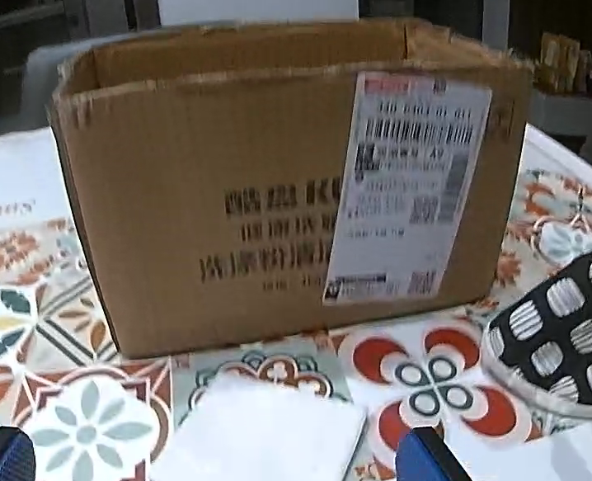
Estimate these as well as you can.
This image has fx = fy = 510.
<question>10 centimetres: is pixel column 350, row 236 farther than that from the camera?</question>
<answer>Yep</answer>
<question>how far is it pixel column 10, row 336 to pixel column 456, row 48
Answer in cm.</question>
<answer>~33.6 centimetres</answer>
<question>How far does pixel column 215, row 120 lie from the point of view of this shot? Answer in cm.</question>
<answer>20.5 centimetres.</answer>
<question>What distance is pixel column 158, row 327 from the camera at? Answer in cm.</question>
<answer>About 25.7 centimetres.</answer>
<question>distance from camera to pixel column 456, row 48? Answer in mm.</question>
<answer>292 millimetres or so.</answer>
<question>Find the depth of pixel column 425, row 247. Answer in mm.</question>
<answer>272 millimetres.</answer>
